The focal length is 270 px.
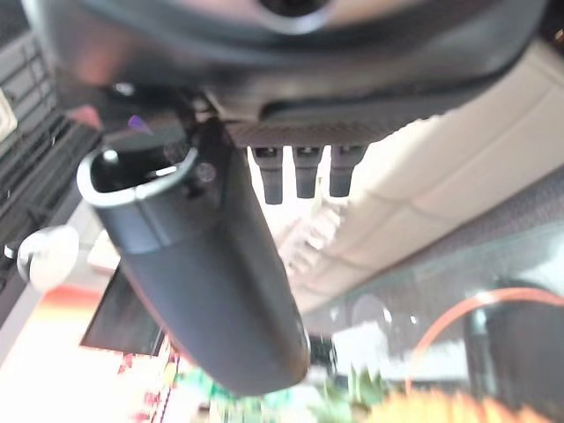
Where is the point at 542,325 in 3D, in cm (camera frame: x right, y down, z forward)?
(19.8, 8.1, 19.7)

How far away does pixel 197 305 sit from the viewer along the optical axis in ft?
0.201

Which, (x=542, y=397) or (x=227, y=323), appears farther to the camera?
(x=542, y=397)

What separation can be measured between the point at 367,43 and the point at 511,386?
0.910ft

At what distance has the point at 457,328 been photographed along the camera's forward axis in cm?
26.6

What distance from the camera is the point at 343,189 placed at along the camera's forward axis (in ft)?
0.514

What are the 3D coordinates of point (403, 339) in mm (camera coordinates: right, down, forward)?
(151, 150, 327)

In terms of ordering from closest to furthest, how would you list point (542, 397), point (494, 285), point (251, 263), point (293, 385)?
1. point (251, 263)
2. point (293, 385)
3. point (542, 397)
4. point (494, 285)

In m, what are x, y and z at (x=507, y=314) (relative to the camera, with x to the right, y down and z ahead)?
(0.195, 0.083, 0.228)

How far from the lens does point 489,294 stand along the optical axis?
0.830ft

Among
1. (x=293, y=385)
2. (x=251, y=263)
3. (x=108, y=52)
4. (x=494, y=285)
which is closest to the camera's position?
(x=108, y=52)

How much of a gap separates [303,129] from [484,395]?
27.6 centimetres

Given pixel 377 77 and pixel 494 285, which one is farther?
pixel 494 285

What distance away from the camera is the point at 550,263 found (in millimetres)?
224

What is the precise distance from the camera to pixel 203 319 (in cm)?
6.4

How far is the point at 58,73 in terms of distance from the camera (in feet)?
0.141

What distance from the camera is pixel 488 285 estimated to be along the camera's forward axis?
0.852ft

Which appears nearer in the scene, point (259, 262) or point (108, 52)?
point (108, 52)

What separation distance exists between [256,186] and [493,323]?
246mm

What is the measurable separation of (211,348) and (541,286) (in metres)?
0.274

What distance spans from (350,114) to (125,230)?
4.9 cm

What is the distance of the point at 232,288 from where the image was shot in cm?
6.1

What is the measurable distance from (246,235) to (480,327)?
0.283 m
